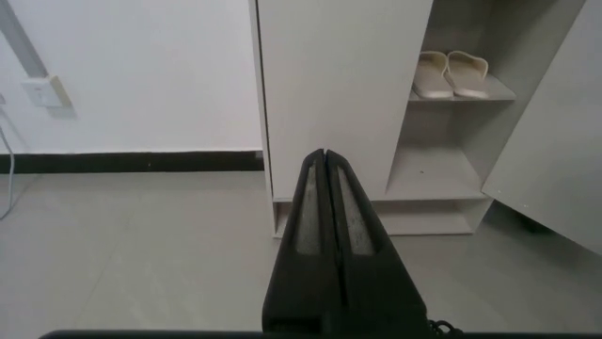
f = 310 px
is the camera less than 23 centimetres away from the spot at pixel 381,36 Nope
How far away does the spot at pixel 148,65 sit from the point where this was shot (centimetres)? Approximately 77.6 centimetres.
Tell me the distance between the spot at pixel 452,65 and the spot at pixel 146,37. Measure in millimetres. I'd say 710 millimetres.
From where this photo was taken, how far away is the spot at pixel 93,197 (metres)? Approximately 0.912 metres.
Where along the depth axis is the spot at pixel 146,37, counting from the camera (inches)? Approximately 28.9 inches.
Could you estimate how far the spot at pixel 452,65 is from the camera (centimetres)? It's roughly 67.5 centimetres from the lens.
